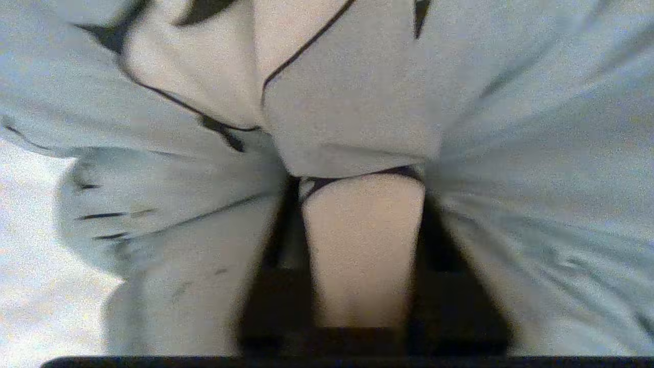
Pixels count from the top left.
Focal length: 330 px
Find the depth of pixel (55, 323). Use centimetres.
It's roughly 22.1 centimetres from the lens.
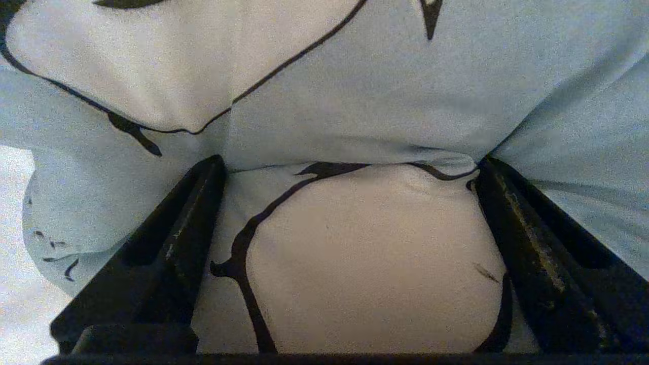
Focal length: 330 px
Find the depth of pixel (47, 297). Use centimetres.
It's roughly 20.1 centimetres from the lens.
